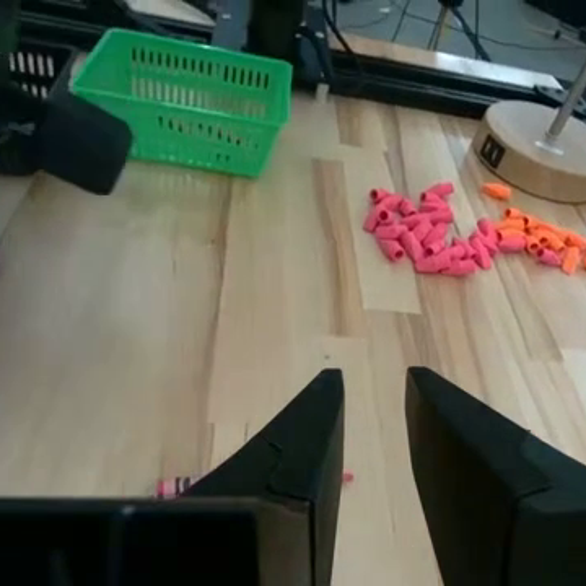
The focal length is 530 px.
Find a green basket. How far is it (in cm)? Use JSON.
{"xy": [144, 65], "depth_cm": 45.8}
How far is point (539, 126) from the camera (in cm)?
53.1
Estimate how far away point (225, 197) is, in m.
0.40
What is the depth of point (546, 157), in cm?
48.9
